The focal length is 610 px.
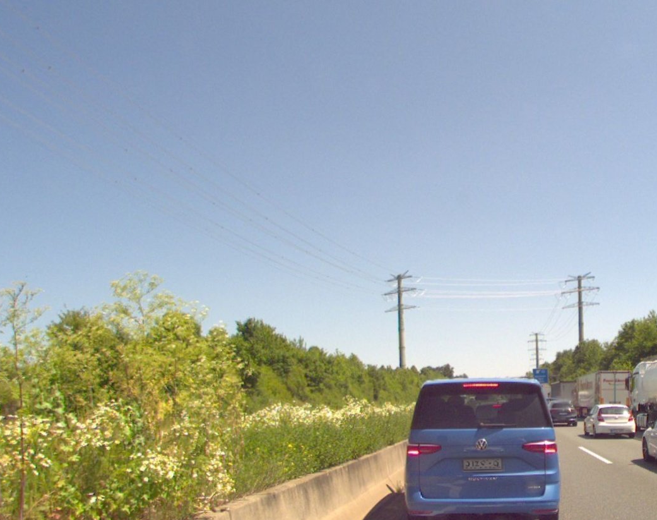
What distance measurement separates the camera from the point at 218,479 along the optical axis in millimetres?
4398

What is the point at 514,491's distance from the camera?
6370 millimetres

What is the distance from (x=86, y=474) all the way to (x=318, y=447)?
3097mm

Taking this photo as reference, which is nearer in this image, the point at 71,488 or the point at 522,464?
the point at 71,488

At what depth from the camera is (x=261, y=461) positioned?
20.5 feet

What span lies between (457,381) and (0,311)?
465cm

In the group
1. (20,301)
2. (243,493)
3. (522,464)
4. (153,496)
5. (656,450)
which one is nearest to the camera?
(20,301)

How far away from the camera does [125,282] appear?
516cm

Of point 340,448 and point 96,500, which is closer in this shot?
point 96,500

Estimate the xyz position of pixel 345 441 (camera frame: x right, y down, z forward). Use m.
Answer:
(0.20, 2.24, 7.66)

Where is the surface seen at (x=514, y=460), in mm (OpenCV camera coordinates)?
(2081, 2193, 6461)

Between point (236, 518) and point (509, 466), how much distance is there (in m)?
3.27

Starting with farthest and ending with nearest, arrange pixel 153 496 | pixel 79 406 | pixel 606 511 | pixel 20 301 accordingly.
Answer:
pixel 79 406
pixel 606 511
pixel 153 496
pixel 20 301

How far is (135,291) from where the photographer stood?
5081 millimetres

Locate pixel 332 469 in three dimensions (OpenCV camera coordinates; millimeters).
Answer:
(40, 2472, 7265)

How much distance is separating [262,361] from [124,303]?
212 feet

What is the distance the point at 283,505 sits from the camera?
5.60 meters

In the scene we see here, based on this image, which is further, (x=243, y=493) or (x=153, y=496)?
(x=243, y=493)

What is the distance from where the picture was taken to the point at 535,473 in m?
6.34

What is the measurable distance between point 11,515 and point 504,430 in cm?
466

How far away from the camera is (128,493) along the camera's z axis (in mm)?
4051

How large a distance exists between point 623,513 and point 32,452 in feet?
23.0

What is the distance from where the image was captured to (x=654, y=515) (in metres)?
7.04
